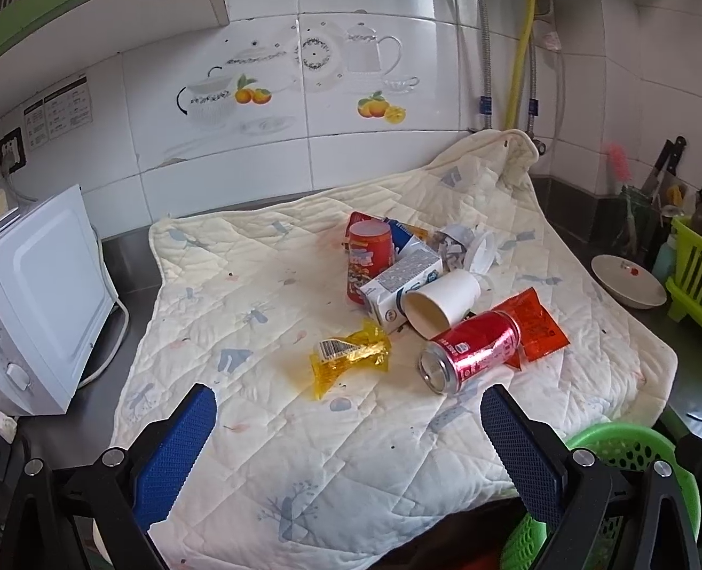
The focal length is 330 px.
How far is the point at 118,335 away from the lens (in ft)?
1.484

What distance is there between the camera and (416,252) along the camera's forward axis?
1.418ft

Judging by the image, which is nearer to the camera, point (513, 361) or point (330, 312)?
point (513, 361)

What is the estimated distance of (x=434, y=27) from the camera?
501 mm

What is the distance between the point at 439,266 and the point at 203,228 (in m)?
0.416

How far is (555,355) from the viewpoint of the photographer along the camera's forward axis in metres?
0.366

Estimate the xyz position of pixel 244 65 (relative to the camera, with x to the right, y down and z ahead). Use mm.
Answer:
(-185, -387, 463)

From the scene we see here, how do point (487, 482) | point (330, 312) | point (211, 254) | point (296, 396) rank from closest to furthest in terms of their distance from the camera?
1. point (487, 482)
2. point (296, 396)
3. point (330, 312)
4. point (211, 254)

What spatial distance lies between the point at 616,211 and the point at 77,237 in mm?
1137

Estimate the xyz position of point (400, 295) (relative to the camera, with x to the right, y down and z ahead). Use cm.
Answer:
(6.1, 1.3, 40.3)

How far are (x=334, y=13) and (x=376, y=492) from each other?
71.3cm

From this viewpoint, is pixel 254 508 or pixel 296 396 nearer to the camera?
pixel 254 508

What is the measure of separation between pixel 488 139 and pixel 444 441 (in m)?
0.534

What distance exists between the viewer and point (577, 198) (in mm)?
668

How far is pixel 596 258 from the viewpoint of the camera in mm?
538

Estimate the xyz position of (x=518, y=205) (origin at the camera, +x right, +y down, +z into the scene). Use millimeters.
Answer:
(348, -167, 609)

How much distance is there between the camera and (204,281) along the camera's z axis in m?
0.570

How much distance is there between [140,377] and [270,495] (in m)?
0.253

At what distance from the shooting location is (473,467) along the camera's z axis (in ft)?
0.865

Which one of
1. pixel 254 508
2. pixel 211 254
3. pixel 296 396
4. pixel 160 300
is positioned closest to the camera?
pixel 254 508

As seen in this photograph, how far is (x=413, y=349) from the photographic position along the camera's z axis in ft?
1.330

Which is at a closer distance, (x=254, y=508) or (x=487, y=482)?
(x=254, y=508)

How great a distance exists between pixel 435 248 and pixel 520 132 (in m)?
0.276
